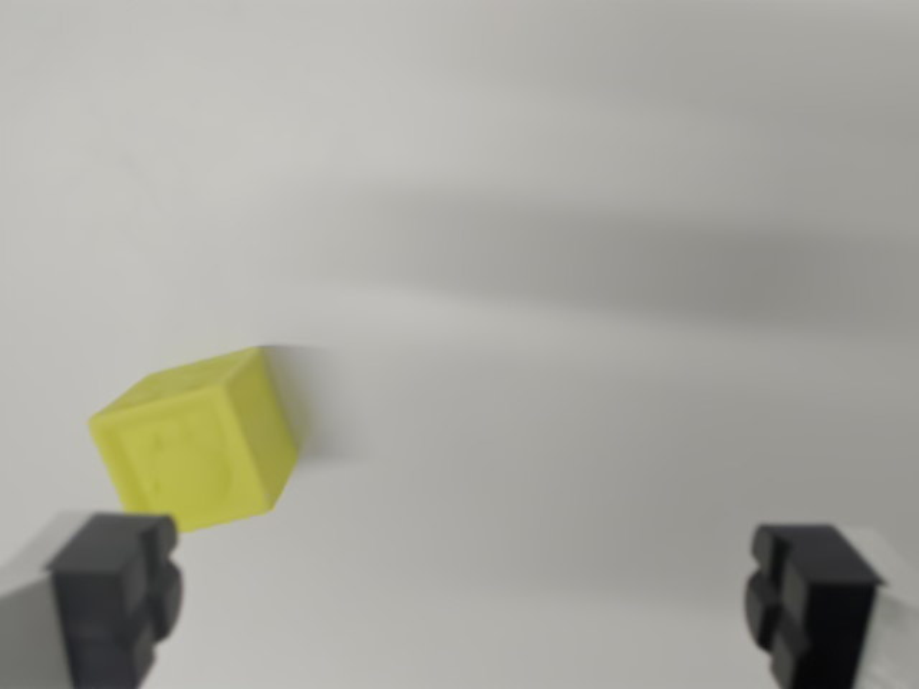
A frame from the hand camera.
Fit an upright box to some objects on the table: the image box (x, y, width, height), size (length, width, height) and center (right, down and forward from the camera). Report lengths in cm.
1. yellow cube: [89, 347, 208, 184]; [5.6, 5.5, 5.4]; [-10.3, 3.7, 29.9] cm

